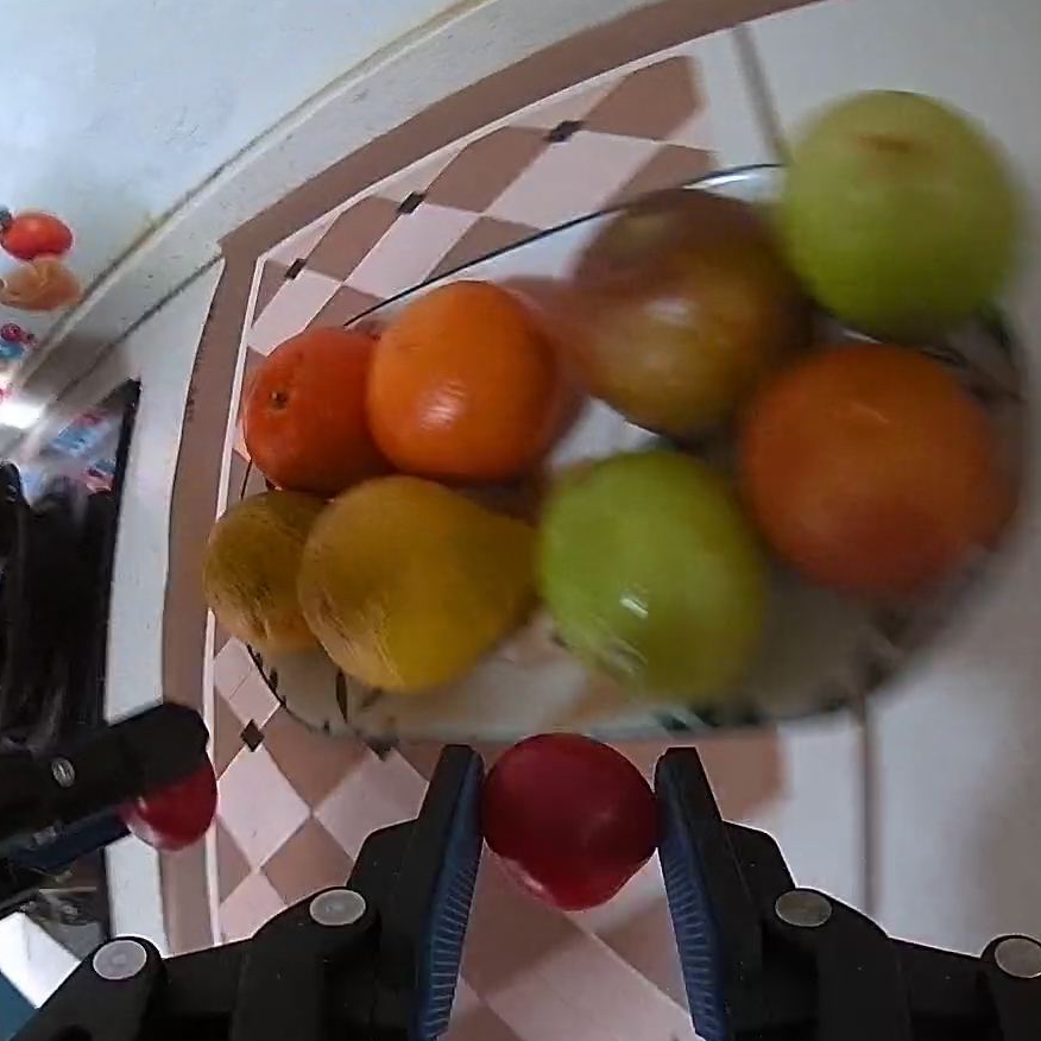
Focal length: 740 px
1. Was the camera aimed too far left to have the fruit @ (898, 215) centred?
Yes.
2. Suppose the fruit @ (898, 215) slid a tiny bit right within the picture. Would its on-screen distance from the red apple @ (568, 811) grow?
Yes.
